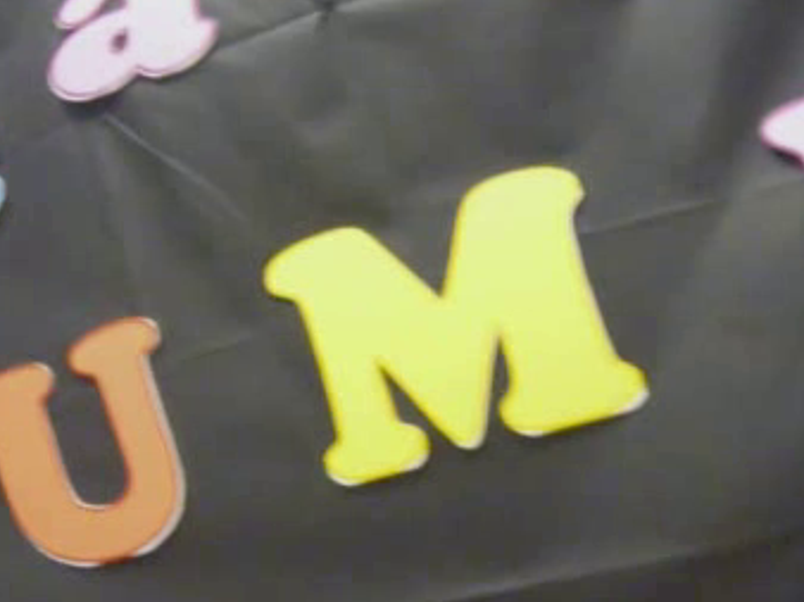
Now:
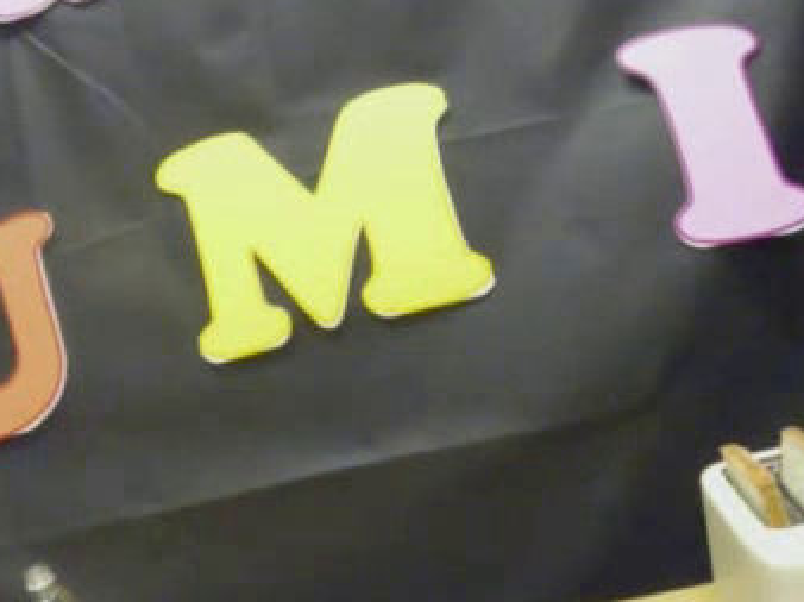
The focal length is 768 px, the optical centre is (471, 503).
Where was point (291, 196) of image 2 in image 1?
[417, 300]
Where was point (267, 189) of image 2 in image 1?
[390, 292]
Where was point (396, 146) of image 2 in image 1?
[529, 241]
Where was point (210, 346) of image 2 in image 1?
[338, 467]
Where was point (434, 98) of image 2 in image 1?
[566, 184]
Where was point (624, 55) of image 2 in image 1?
[770, 127]
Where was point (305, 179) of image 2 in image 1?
[431, 281]
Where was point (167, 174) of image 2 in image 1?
[278, 275]
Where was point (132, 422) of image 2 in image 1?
[259, 540]
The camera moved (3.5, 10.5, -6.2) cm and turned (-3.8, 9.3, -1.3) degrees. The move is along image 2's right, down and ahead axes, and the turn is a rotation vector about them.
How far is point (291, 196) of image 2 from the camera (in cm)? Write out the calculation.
In image 1: (417, 300)
Lens distortion: too large to triangulate
Depth by eye ≈ 81.9 cm
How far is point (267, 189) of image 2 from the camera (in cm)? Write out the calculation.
In image 1: (390, 292)
Lens distortion: too large to triangulate
Depth by eye ≈ 81.6 cm
